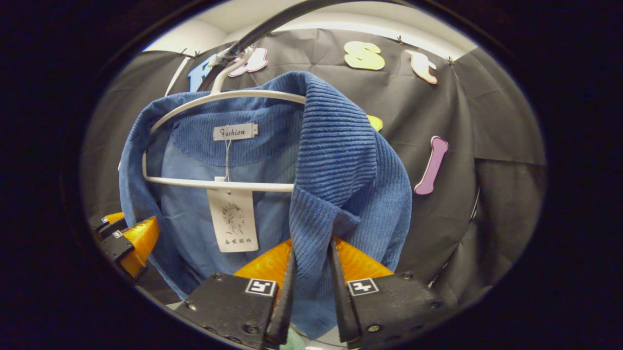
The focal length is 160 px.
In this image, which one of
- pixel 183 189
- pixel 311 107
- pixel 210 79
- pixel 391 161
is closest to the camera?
pixel 311 107

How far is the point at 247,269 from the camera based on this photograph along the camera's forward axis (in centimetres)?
7.8

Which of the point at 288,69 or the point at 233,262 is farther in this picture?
the point at 288,69

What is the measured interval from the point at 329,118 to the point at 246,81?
693 mm

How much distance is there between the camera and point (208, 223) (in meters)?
0.148

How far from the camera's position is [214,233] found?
5.83 inches

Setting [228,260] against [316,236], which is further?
[228,260]

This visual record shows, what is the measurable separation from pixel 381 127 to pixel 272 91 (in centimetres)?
51.1

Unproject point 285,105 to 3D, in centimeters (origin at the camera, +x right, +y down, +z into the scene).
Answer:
(-2.4, -7.6, 12.6)

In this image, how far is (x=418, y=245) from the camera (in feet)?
1.937

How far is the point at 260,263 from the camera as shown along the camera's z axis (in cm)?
8.8

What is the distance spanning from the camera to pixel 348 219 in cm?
11.8

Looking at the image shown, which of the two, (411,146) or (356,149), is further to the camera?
(411,146)

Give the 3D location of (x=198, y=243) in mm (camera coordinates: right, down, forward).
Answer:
(-155, 99, 151)

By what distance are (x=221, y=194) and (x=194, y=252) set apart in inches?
5.06

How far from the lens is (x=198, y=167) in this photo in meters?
0.139

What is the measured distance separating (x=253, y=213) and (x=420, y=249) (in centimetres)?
85.5

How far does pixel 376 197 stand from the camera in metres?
0.122

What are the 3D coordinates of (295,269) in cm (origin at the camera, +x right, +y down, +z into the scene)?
(-1.2, 7.2, 9.1)

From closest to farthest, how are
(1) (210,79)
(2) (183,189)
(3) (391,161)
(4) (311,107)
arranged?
1. (4) (311,107)
2. (3) (391,161)
3. (2) (183,189)
4. (1) (210,79)

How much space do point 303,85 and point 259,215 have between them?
146mm

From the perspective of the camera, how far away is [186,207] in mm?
145

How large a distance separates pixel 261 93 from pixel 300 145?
0.240ft
